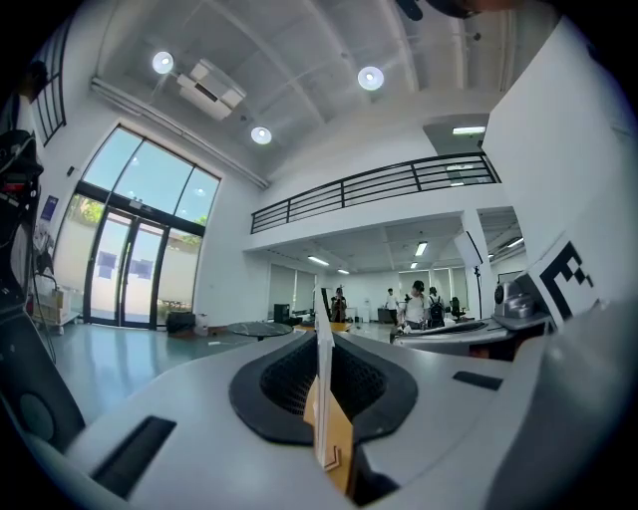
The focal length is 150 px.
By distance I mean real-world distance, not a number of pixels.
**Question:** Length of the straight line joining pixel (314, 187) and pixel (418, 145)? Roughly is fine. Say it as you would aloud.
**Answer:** Two hundred fifty-four centimetres

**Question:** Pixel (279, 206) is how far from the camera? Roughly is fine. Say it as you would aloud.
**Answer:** Three hundred ninety-eight centimetres

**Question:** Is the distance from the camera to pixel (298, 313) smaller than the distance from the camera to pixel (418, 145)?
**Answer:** Nope

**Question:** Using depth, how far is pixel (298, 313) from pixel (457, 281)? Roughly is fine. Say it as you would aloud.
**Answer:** Six hundred ninety-two centimetres

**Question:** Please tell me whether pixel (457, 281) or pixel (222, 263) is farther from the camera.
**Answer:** Pixel (457, 281)

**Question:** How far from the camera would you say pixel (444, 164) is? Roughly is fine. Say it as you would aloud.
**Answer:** One hundred ninety-seven centimetres

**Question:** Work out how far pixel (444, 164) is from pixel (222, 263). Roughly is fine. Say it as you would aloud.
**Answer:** Five hundred forty-one centimetres

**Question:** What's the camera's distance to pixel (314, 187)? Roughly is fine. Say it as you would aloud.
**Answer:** Three hundred forty-nine centimetres

